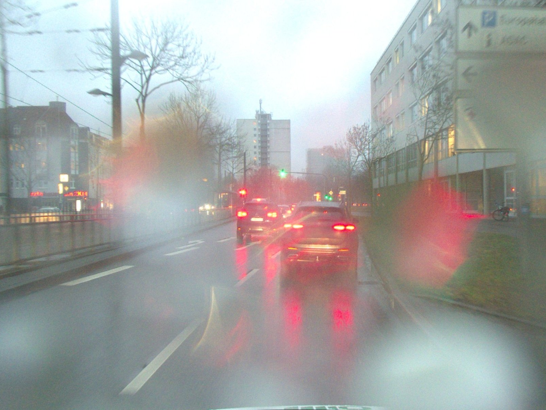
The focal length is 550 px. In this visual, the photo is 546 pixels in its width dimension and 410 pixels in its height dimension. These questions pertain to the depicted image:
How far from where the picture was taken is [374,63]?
1007 cm

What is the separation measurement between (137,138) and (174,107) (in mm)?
13755

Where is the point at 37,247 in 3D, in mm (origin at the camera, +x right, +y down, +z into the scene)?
(-4861, 844, 11626)

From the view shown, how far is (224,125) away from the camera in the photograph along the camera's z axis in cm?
3776

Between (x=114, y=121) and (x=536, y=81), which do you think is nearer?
(x=536, y=81)

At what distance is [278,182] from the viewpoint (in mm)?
12456

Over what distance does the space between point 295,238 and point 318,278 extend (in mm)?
981

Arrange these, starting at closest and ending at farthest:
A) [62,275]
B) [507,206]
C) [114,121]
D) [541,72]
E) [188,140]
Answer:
[541,72], [62,275], [114,121], [507,206], [188,140]

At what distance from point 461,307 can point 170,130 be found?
30862 millimetres

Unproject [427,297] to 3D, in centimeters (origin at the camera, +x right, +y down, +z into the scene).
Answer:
(268, 152, 943)

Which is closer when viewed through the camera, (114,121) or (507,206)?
(114,121)

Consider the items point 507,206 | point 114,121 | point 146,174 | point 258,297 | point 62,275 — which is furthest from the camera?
point 507,206

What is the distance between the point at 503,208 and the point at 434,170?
2139 cm

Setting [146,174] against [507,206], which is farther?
[507,206]

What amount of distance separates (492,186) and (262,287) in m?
37.3

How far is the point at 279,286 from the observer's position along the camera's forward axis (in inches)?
477

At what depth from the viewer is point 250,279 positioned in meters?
11.9

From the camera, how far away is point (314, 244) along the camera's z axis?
12235 mm

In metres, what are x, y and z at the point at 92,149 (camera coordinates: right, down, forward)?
(-16.33, -4.81, 50.77)

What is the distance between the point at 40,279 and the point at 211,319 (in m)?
4.38

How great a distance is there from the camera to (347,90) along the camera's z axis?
34.1 feet

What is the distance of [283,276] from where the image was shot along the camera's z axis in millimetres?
12217

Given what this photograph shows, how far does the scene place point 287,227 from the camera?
15.2 m
